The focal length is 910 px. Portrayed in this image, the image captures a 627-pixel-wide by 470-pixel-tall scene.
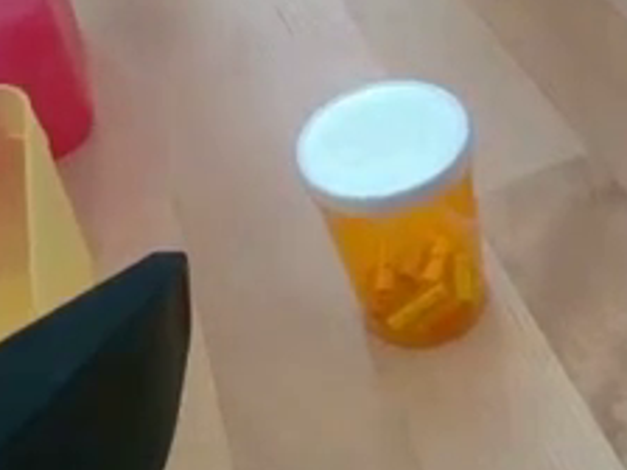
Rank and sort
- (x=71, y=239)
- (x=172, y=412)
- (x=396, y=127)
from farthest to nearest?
(x=71, y=239) > (x=396, y=127) > (x=172, y=412)

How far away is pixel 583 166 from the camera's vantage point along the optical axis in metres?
0.30

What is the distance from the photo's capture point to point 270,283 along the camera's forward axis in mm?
295

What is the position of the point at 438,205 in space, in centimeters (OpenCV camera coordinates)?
(3.1, -0.8, 22.5)

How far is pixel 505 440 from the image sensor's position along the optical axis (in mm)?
238

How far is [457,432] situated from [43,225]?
0.402 ft

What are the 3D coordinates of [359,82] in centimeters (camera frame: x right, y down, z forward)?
(1.9, -6.1, 35.6)

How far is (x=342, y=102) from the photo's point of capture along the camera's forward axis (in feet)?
0.79

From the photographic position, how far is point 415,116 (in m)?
0.23

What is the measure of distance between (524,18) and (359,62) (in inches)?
2.77

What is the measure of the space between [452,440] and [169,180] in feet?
0.51

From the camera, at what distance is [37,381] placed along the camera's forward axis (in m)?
0.07

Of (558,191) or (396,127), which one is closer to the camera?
(396,127)

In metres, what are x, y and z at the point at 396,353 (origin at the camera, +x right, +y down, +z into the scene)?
(0.024, 0.034, 0.265)

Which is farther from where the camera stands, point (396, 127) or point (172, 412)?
point (396, 127)

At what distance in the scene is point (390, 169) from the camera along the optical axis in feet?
0.73

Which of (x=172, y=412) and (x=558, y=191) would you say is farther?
(x=558, y=191)

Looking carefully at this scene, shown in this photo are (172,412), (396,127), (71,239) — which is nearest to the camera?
(172,412)

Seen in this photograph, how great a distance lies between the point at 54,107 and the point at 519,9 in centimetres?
19.2

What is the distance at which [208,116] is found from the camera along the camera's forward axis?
1.198 feet

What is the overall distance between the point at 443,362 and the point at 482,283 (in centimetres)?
2.5

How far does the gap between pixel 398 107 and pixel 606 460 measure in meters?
0.10

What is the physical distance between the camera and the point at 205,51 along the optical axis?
1.308ft
